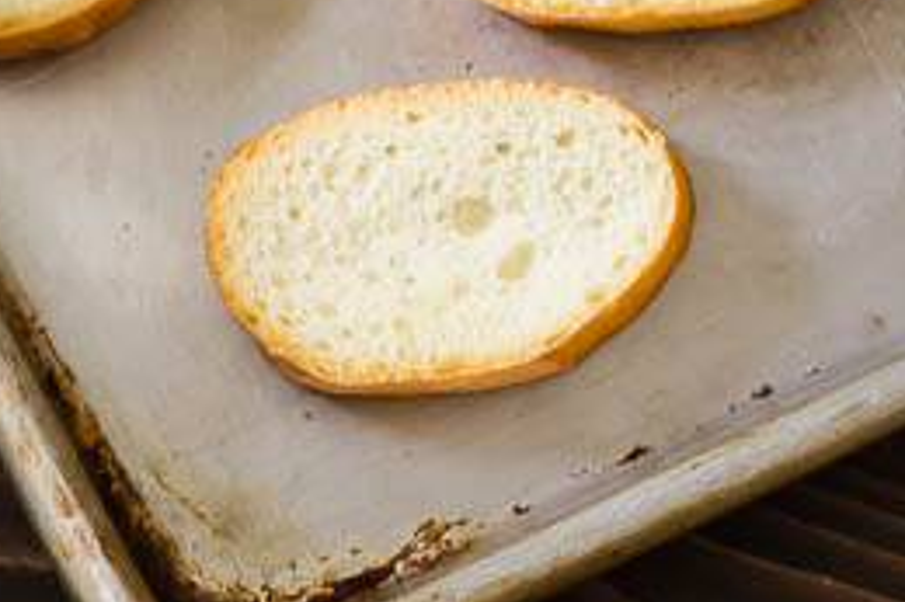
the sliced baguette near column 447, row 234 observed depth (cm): 59.7
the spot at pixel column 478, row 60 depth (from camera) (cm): 60.2
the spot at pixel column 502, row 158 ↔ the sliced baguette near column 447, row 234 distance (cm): 1.4
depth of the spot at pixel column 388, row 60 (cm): 60.1
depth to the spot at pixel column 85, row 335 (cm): 59.0
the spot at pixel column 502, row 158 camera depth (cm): 59.4
